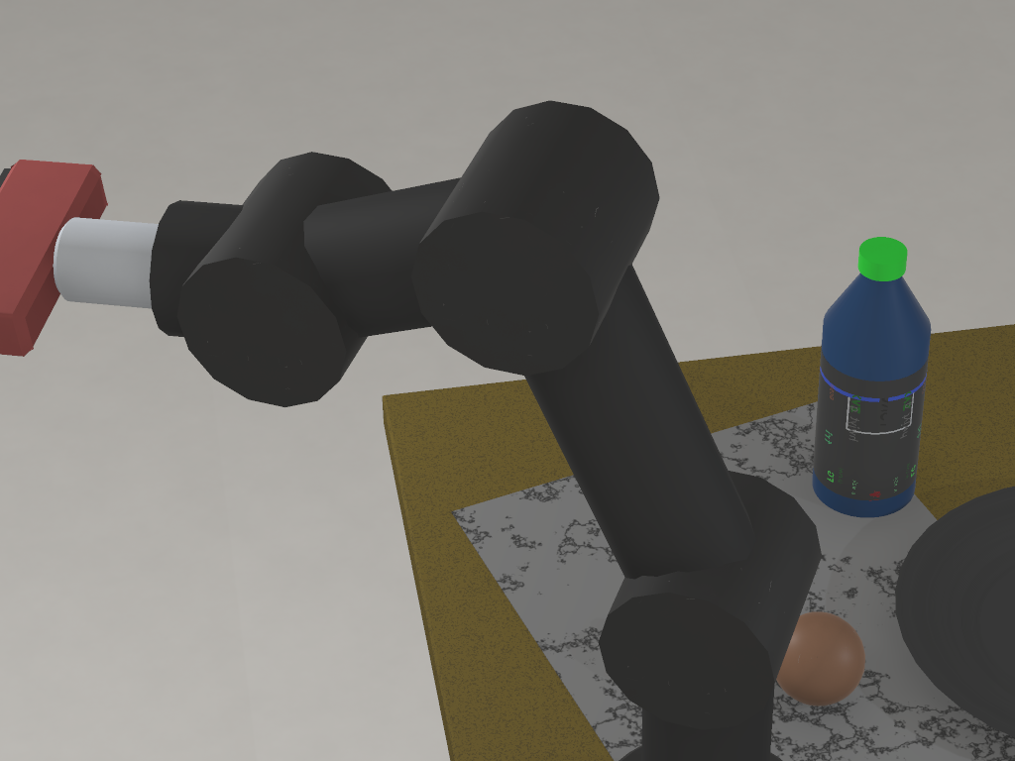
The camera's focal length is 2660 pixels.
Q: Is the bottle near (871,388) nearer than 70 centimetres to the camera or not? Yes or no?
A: no
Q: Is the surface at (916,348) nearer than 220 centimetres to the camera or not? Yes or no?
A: yes
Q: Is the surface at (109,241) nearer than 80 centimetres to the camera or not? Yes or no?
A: no
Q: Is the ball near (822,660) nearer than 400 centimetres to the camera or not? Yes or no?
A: yes
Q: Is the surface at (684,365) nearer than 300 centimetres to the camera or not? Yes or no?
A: yes
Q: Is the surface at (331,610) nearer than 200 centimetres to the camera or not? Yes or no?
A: no
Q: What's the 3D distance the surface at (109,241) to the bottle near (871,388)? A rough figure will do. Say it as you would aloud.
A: fifty-three centimetres
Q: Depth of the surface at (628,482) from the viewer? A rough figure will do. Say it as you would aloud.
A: one hundred thirty-four centimetres
